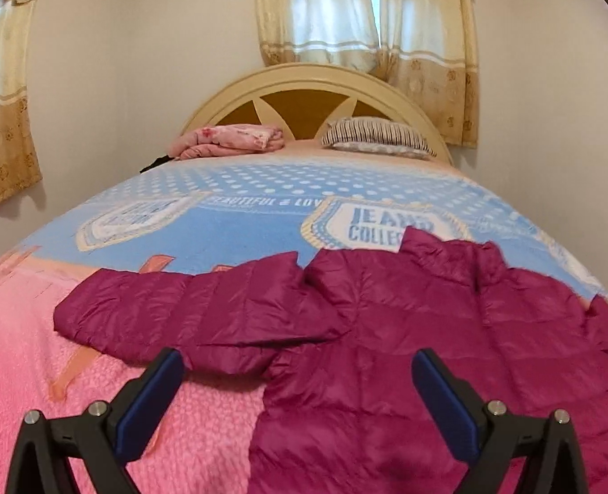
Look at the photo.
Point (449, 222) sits 519 mm from the camera.
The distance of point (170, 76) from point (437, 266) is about 2075 mm.
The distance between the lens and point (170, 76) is 1517 mm.
